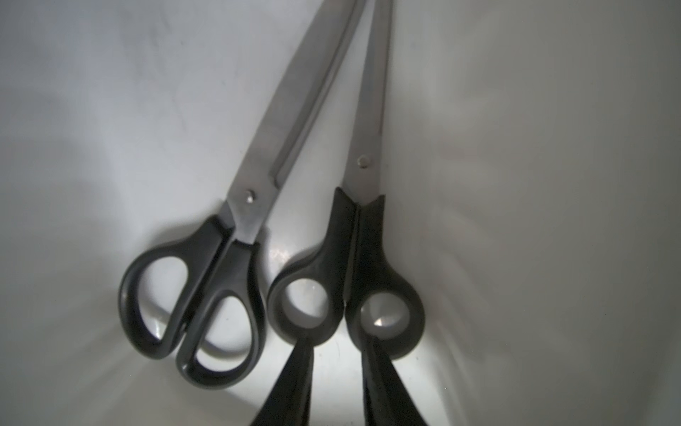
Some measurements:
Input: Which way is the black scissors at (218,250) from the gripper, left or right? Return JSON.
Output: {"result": "left"}
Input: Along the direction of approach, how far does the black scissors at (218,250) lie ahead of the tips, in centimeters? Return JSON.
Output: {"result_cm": 1.9}
